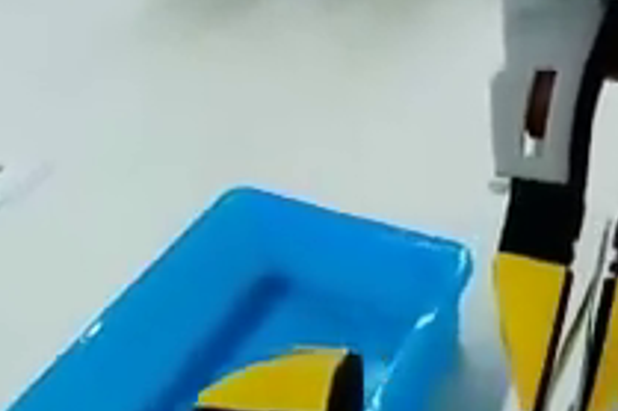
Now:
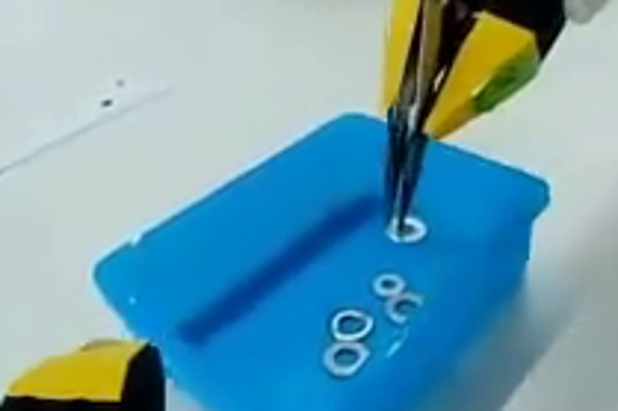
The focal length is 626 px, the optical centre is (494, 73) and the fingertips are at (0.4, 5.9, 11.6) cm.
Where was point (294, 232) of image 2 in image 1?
[198, 335]
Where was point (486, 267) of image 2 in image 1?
[417, 349]
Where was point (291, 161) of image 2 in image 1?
[185, 254]
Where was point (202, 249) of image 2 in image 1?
[105, 375]
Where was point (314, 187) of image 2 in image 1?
[214, 281]
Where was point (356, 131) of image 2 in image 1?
[248, 208]
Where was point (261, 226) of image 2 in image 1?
[164, 336]
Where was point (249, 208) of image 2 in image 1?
[148, 318]
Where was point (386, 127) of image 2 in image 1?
[281, 201]
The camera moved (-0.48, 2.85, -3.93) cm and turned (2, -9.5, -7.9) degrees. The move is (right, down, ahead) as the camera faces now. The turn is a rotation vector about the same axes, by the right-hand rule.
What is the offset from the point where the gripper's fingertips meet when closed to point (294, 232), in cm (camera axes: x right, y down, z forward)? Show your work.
Same point in image 1: (198, 335)
Lens distortion: too large to triangulate
Estimated depth ≈ 29.6 cm
Right of the camera ≈ -10.1 cm
Down from the camera ≈ 8.0 cm
Offset = (right, down, depth) − fingertips = (-10.1, 8.0, 29.6) − (0.4, 5.9, 11.6) = (-10.5, 2.1, 18.0) cm
Would closing now pinch that exact spot? no
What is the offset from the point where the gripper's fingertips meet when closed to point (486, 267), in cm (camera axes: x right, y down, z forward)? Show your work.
Same point in image 1: (417, 349)
Lens distortion: too large to triangulate
Estimated depth ≈ 23.9 cm
Right of the camera ≈ -0.3 cm
Down from the camera ≈ 7.7 cm
Offset = (right, down, depth) − fingertips = (-0.3, 7.7, 23.9) − (0.4, 5.9, 11.6) = (-0.7, 1.8, 12.3) cm
Would closing now pinch that exact spot? no
